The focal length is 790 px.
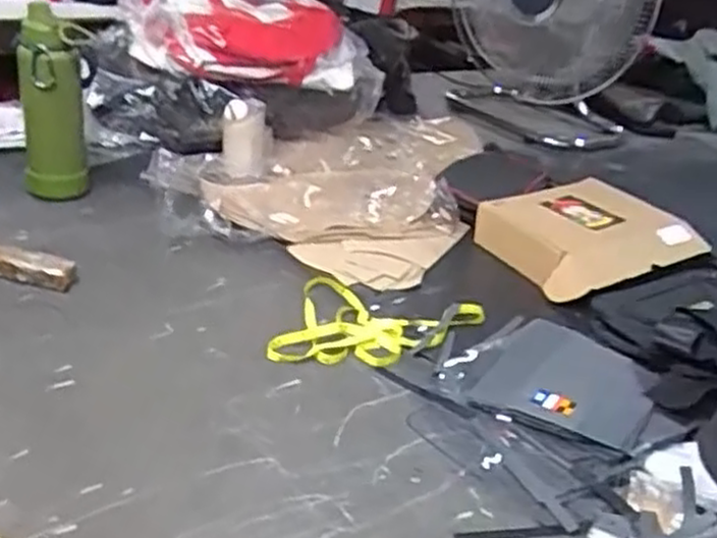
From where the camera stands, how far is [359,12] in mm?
2338

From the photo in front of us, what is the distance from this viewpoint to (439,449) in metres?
0.842

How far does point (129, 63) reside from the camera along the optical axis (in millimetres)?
1734

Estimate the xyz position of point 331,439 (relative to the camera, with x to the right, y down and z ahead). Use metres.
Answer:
(-0.029, 0.182, 0.847)

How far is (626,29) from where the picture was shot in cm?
198.7

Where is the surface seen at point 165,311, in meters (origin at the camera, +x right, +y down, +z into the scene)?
(-0.258, 0.057, 1.073)

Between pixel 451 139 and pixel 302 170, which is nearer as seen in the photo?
pixel 302 170

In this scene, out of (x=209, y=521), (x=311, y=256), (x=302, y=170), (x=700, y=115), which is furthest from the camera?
(x=700, y=115)

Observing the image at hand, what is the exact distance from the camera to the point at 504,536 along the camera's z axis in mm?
730

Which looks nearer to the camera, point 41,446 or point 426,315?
point 41,446

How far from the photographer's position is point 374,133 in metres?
1.747

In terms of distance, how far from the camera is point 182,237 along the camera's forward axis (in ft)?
4.045

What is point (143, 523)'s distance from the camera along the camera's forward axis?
28.27 inches

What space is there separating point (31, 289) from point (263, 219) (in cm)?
42.2

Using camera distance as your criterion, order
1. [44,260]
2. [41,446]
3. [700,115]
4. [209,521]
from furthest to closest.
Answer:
[700,115] > [44,260] > [41,446] > [209,521]

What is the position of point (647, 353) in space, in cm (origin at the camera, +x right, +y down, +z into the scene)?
(38.1, 11.1, 103.5)

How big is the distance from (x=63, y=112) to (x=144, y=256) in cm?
30.5

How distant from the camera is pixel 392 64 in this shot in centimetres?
204.4

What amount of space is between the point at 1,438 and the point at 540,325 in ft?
2.166

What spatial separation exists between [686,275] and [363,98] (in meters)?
0.862

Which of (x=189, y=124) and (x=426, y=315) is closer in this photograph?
(x=426, y=315)

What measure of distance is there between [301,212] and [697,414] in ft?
2.553

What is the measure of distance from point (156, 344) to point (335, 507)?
370 millimetres
